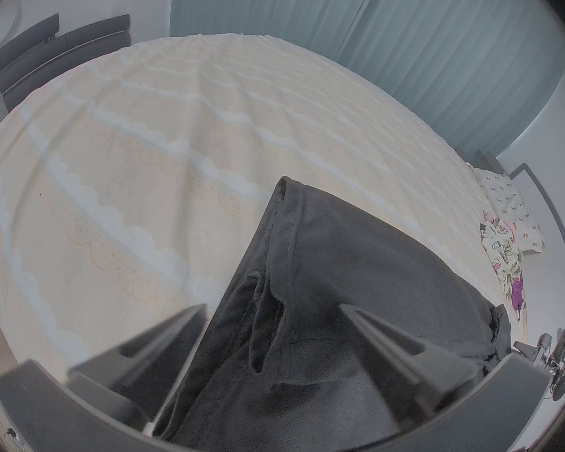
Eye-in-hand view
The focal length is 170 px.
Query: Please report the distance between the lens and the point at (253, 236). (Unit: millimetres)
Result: 109 millimetres
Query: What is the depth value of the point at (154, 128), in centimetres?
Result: 12.4 centimetres
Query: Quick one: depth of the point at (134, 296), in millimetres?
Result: 71 millimetres
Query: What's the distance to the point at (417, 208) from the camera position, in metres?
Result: 0.212 metres
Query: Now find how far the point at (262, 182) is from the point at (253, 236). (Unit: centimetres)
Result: 4.8 centimetres
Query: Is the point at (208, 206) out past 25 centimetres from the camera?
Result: No
